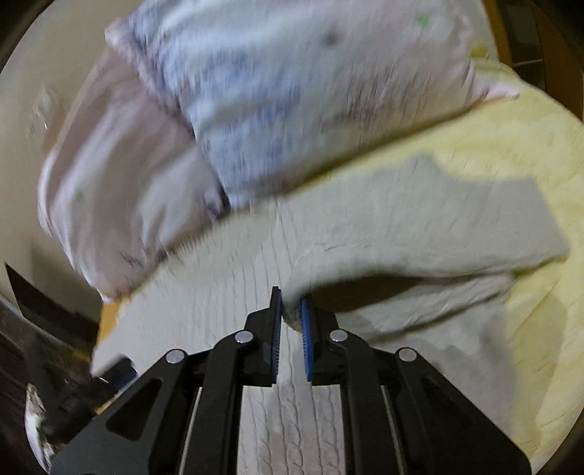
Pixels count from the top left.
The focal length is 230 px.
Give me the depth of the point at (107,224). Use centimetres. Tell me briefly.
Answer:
The point at (107,224) sits about 28.5 centimeters away.
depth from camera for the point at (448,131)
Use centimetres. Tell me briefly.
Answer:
The depth is 25.0 centimeters.
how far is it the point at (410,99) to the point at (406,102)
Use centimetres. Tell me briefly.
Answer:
Straight line: 0.8 centimeters.
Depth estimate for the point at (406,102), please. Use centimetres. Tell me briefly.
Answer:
Somewhere near 23.1 centimeters.
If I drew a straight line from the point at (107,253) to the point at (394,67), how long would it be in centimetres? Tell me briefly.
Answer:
About 54.2 centimeters, straight-line.
